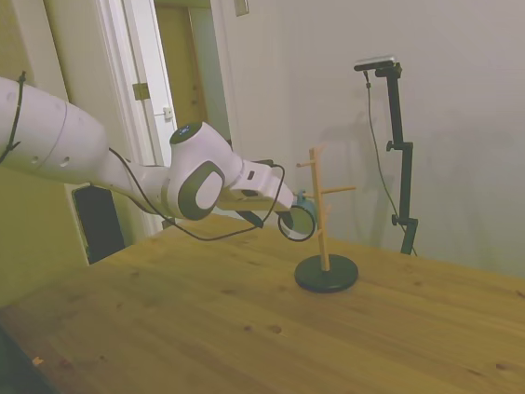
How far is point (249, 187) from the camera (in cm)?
70.7
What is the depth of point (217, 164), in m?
0.674
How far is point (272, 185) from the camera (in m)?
0.723
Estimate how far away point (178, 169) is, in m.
0.638
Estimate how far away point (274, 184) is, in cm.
72.5
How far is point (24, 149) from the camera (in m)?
0.435
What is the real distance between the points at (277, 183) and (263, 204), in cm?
6.6
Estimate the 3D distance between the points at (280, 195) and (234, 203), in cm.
13.3
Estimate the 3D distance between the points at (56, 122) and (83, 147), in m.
0.044
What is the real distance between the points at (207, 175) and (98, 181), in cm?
18.1
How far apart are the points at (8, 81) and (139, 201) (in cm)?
31.6
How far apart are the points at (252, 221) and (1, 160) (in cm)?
55.1
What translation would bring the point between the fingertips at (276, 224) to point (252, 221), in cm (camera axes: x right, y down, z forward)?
-5.9, -0.9, -0.1
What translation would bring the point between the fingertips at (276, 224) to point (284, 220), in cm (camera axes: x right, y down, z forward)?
1.3, -2.0, -6.3
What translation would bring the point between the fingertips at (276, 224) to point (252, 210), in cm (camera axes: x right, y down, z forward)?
-5.9, -3.5, -0.6
